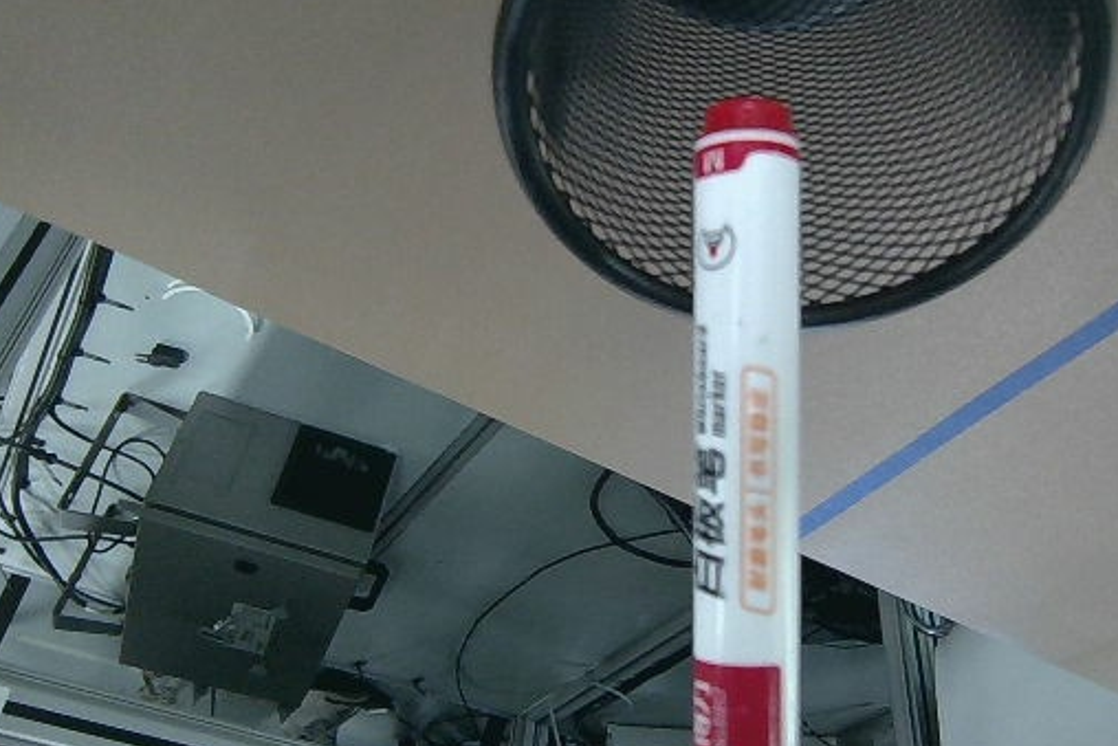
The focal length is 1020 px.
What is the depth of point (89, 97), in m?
0.28
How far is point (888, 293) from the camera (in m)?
0.19
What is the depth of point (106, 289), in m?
1.37
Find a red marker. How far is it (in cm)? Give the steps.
Pixel: (747, 152)
Endpoints: (694, 514), (795, 514)
Size in the image = 795 - 694 = 101 px
True size: about 1.3 cm
Depth = focal length * true size / size in the image = 1020 * 1.3 / 101 = 13.1 cm
